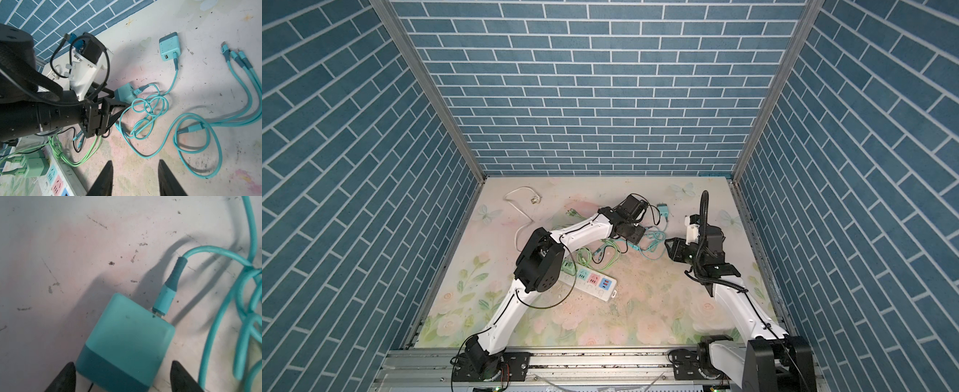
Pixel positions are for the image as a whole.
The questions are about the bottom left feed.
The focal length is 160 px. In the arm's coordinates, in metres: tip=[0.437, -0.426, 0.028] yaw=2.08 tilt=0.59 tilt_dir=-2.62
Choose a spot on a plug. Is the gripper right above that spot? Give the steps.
Plug: at (123, 343)
Spot straight below the gripper: (120, 369)
Gap right in the picture ≈ 0.002 m
Gap up in the picture ≈ 0.016 m
Picture right, in the arm's axes = (cos(yaw), sin(yaw)) = (cos(2.08), sin(2.08)) = (-0.487, 0.873)
Picture up, in the arm's axes = (-sin(yaw), cos(yaw)) = (-0.873, -0.487)
Move = gap right * picture right + gap up * picture up = 0.002 * (-0.487, 0.873) + 0.016 * (-0.873, -0.487) = (-0.015, -0.006) m
New position = tip + move = (0.437, -0.426) + (-0.015, -0.006) = (0.422, -0.432) m
Length of the move = sqrt((-0.015)^2 + (-0.006)^2) = 0.016 m
Lined up (within 0.02 m)? 0.016 < 0.02, so yes
